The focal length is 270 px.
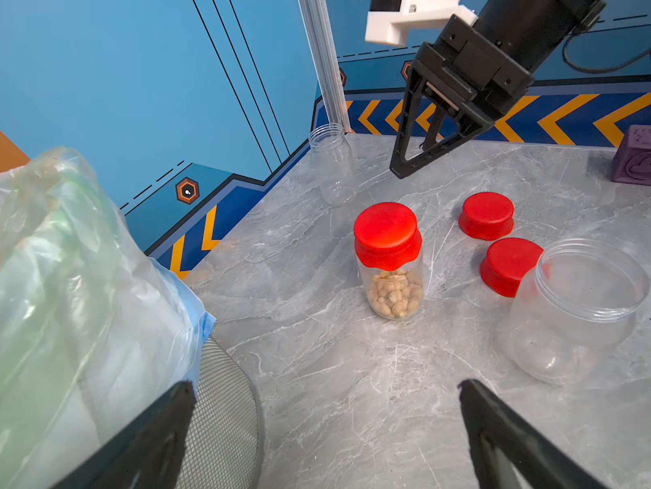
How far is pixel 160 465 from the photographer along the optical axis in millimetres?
81

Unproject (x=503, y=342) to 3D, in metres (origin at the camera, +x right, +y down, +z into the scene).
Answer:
(0.199, 0.102, 0.303)

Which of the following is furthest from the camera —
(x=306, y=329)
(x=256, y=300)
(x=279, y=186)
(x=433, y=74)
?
(x=279, y=186)

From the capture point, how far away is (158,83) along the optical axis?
43.7 centimetres

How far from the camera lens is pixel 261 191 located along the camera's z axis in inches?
25.61

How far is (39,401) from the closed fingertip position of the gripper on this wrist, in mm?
109

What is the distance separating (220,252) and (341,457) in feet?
1.297

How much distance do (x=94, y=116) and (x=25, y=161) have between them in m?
0.097

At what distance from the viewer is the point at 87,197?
5.83 inches

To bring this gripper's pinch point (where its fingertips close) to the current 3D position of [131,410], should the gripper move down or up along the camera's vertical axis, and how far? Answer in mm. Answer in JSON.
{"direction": "down", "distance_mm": 34}

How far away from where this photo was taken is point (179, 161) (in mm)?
490

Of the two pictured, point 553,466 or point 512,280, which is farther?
point 512,280

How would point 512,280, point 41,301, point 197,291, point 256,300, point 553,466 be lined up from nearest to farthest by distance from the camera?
point 553,466, point 41,301, point 512,280, point 256,300, point 197,291

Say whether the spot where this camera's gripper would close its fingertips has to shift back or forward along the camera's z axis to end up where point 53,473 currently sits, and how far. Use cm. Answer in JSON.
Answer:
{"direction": "forward", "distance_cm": 1.9}

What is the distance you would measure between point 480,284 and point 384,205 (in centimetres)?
17.2

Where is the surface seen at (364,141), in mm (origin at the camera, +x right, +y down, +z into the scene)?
(96, -239, 669)

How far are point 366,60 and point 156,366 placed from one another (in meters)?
0.701

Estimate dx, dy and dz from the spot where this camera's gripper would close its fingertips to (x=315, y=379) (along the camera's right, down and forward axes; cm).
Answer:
(-1.3, 10.4, 23.9)

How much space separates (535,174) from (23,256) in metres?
0.588

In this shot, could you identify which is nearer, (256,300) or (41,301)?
(41,301)

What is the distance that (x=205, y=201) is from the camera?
1.786 feet

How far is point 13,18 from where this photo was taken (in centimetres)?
31.0

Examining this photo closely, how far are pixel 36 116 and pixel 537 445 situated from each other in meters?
0.533

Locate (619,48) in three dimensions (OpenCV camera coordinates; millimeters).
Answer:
(454, -283, 411)

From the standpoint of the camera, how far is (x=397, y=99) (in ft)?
2.175

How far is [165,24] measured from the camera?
0.425 meters

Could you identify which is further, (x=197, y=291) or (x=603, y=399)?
(x=197, y=291)
